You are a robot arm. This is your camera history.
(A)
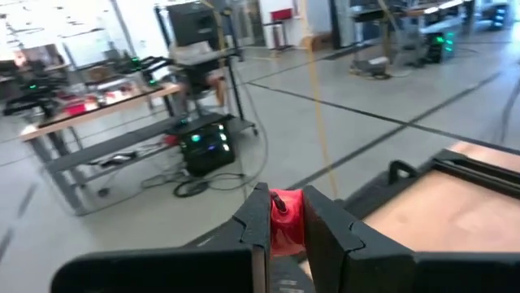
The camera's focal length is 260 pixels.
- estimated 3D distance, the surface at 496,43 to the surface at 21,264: 6.88 meters
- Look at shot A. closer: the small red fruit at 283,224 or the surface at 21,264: the small red fruit at 283,224
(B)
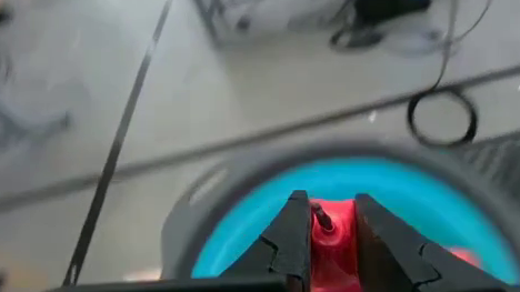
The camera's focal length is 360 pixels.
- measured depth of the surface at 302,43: 2.38 meters
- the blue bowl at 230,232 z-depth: 0.25 meters
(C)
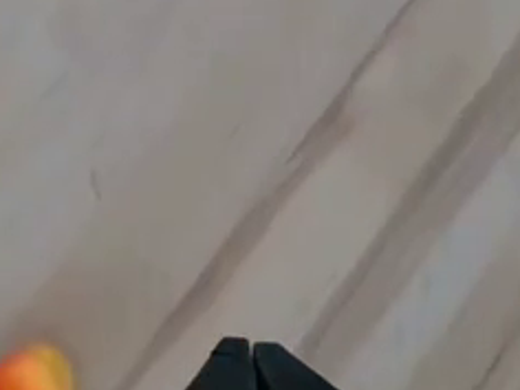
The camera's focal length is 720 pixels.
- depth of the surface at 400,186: 0.30 meters
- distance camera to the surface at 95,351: 0.27 meters
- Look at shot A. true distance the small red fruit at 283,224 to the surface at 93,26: 4.91 meters
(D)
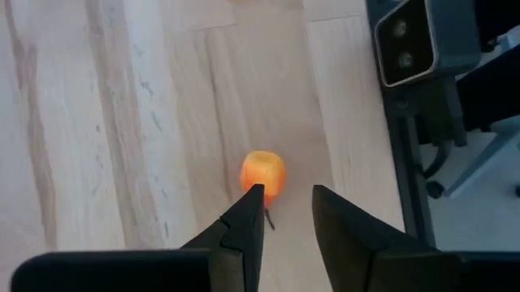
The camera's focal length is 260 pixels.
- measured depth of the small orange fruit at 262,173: 0.14 meters
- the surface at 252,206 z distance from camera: 0.08 meters
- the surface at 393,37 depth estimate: 0.16 meters
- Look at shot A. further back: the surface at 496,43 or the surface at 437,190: the surface at 496,43
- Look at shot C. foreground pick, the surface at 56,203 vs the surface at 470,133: the surface at 56,203
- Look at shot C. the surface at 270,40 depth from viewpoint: 0.30 meters
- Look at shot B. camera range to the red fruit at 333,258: 0.09 meters
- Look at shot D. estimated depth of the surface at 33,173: 0.16 meters
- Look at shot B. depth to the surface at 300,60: 2.25 meters
